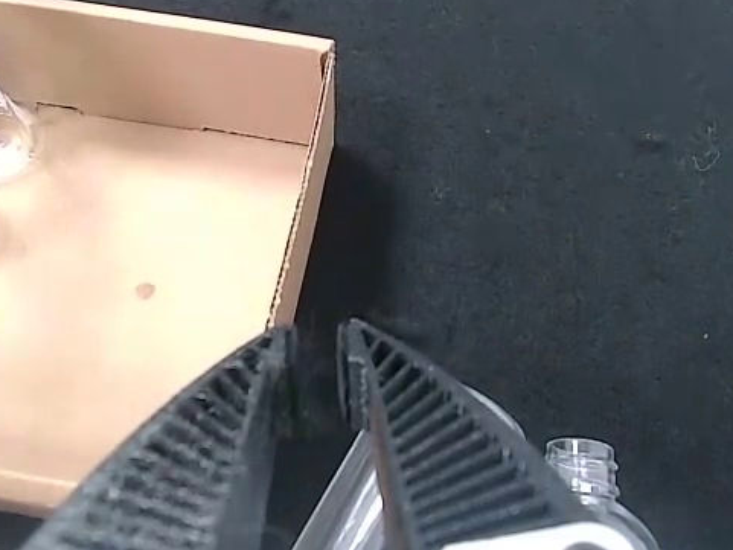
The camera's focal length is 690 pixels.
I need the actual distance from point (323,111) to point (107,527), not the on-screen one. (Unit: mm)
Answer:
157
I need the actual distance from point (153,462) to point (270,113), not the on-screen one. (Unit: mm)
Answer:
170
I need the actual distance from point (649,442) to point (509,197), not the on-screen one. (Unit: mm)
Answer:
94
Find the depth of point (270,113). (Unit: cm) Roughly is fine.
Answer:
24
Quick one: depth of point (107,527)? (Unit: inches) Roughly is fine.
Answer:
3
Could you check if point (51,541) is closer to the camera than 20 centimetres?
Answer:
yes
